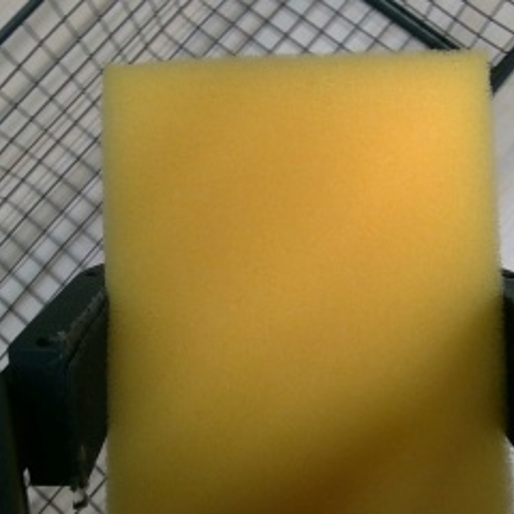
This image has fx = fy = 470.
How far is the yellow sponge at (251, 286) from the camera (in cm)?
7.6
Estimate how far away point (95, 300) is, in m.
0.074
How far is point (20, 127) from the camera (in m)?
0.238
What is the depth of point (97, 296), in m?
0.075
